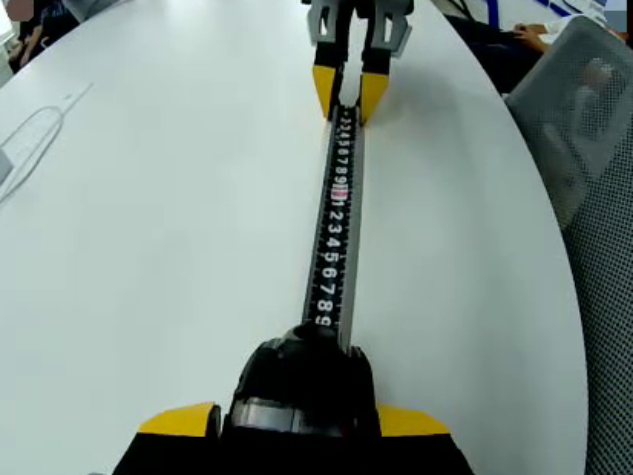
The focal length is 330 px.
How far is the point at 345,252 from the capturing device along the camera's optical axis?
20.5 centimetres

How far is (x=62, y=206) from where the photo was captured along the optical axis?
0.801ft

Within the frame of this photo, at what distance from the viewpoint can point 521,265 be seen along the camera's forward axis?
20.1 centimetres

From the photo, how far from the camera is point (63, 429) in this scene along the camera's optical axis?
0.14 meters

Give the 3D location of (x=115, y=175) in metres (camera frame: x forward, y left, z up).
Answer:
(0.261, 0.188, 0.062)

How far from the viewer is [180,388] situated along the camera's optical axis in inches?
6.39

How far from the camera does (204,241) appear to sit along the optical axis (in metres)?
0.22

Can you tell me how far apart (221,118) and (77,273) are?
197mm

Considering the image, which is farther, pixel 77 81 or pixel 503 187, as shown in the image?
pixel 77 81

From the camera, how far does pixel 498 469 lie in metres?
0.13

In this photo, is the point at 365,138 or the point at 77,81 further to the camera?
the point at 77,81

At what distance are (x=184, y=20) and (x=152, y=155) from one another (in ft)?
1.62

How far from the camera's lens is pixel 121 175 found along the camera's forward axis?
0.857 ft

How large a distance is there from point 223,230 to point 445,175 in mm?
179

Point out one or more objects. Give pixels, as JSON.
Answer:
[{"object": "black case", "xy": [298, 382]}]

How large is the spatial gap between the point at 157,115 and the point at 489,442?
16.38 inches

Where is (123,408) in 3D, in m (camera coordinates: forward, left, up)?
(0.152, 0.117, -0.102)
